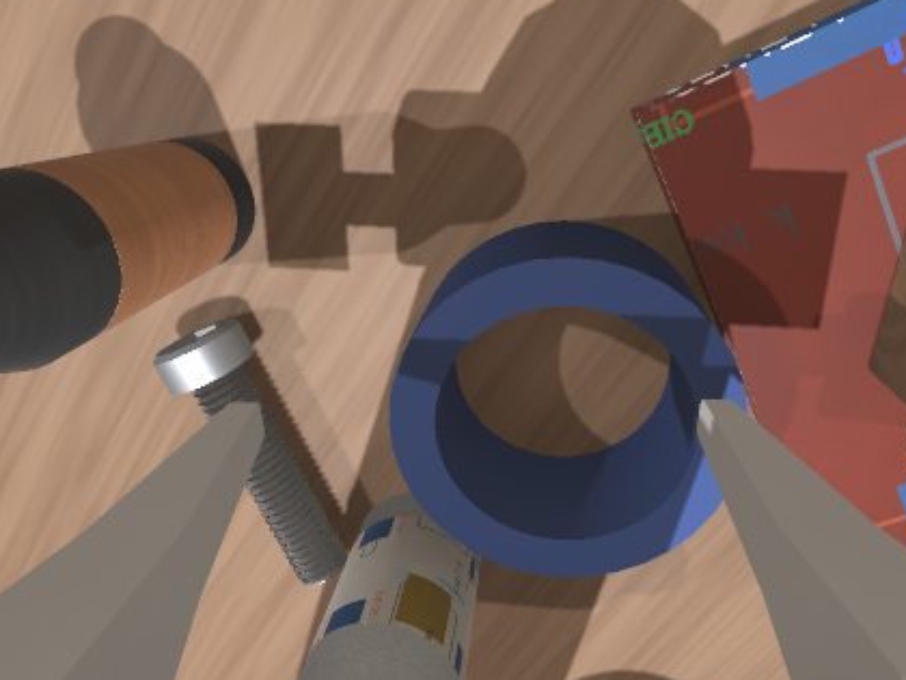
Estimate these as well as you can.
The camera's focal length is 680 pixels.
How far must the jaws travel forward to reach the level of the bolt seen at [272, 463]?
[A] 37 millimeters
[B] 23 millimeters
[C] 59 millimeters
[C]
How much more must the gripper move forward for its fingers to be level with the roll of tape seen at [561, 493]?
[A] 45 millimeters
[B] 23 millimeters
[A]
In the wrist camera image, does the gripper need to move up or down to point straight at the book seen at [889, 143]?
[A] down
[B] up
[B]
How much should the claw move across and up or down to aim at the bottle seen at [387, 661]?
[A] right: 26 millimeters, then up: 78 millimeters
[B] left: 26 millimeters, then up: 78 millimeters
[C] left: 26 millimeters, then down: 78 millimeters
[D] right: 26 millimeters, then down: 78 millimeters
[C]
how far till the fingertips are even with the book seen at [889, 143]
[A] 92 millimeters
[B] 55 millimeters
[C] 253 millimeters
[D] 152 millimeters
[B]
